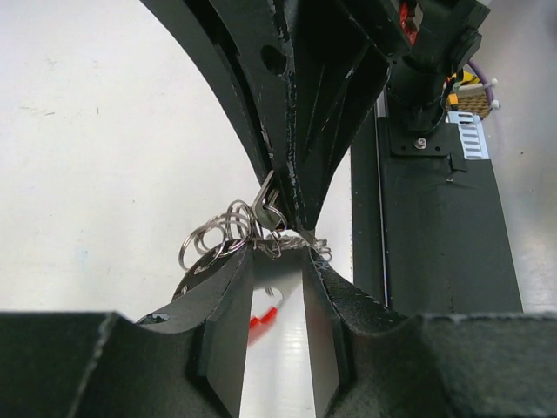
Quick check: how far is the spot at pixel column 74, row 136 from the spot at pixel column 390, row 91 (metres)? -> 0.417m
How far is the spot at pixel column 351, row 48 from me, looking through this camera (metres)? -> 0.124m
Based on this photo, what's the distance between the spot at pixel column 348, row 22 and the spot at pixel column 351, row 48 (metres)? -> 0.011m
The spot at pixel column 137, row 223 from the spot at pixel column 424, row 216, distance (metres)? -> 0.328m
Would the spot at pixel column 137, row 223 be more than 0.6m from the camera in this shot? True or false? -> false
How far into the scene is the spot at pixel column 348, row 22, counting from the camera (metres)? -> 0.114m
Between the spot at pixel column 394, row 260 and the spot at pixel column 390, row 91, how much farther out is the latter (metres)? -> 0.068m
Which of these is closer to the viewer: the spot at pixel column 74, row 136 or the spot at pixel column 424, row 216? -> the spot at pixel column 424, row 216
